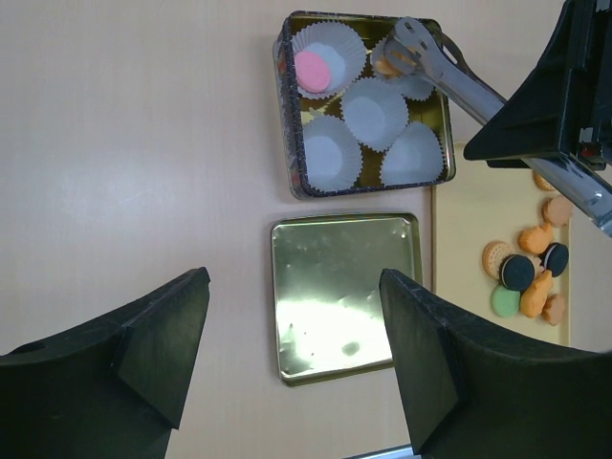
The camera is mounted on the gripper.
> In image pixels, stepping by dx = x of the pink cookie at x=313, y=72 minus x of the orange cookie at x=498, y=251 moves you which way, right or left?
Left.
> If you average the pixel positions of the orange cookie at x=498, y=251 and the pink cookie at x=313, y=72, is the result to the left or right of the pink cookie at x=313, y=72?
Right.
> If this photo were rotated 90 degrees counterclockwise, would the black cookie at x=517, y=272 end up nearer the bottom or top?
Top.
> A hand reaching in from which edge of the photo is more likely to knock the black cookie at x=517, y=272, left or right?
Right.
